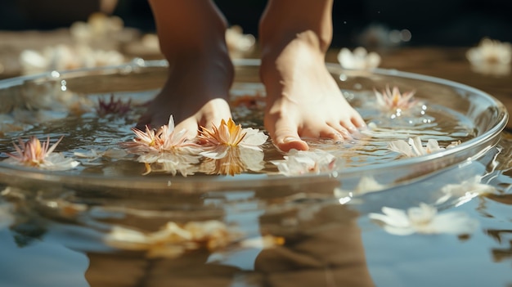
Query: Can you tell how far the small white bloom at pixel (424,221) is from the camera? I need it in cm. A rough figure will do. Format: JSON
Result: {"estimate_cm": 79}
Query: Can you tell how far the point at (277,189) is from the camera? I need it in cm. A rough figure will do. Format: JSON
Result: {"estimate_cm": 75}
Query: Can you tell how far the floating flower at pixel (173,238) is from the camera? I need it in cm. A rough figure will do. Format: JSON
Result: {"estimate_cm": 75}
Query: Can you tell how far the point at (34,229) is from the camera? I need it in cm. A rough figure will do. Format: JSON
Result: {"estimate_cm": 78}
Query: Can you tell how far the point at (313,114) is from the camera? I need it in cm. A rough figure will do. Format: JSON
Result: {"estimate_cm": 101}
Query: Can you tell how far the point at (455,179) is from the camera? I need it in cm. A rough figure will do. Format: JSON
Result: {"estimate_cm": 84}
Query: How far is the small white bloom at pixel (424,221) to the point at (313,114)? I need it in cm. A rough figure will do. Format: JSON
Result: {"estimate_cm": 25}
